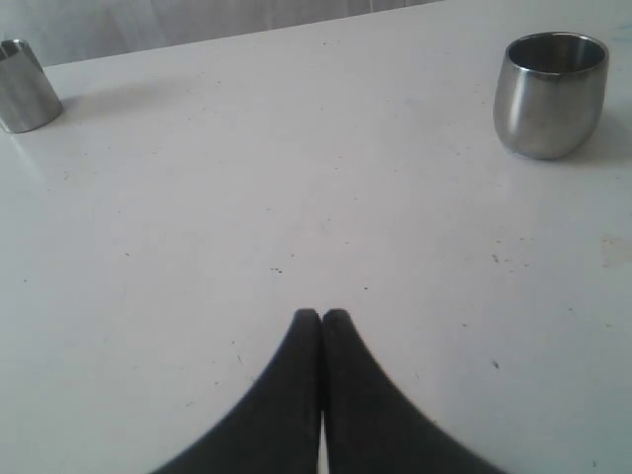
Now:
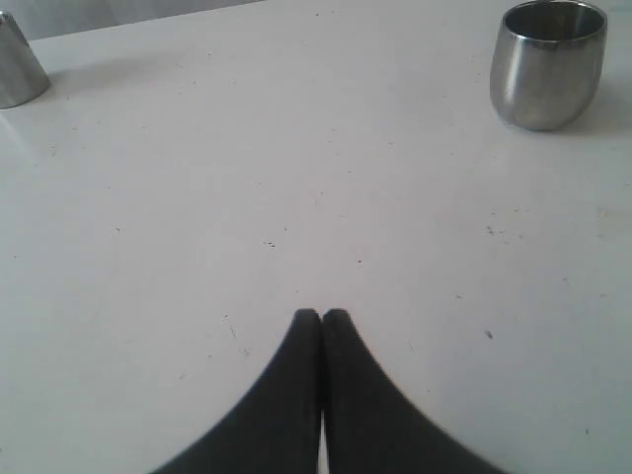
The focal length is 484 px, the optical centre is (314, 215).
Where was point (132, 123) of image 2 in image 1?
[143, 148]
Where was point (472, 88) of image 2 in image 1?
[476, 117]
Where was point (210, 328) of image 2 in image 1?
[217, 352]
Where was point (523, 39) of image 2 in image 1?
[526, 71]
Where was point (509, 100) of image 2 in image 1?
[512, 129]
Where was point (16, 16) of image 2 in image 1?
[31, 43]
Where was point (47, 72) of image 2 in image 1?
[61, 98]
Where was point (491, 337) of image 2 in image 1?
[496, 365]
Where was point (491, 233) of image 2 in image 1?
[496, 261]
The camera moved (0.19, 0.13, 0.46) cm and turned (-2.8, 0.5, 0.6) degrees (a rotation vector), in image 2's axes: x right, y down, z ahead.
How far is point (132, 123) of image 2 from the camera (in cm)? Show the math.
Same point in image 1: (143, 148)
Lens distortion: small
With the camera's turn undone = (143, 148) rotated by (2.8, -0.5, -0.6) degrees = (136, 125)
Parallax in x = 136 − 132 = 4 px, too small to triangulate
Depth by eye ≈ 46.5 cm
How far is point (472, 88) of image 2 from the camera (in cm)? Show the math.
Same point in image 1: (476, 117)
Lens distortion: small
With the camera's turn undone = (476, 117) rotated by (2.8, -0.5, -0.6) degrees = (472, 91)
Parallax in y = 91 − 88 = 3 px, too small to triangulate
Depth by eye ≈ 42.8 cm
